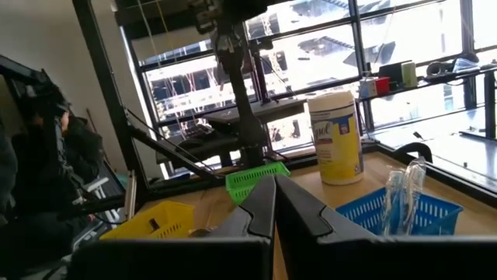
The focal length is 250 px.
> the white tub, width
103 mm
> Okay, and how long is the white tub?
About 213 mm.
> Can you tell how far the white tub is from the camera?
The depth is 559 mm.
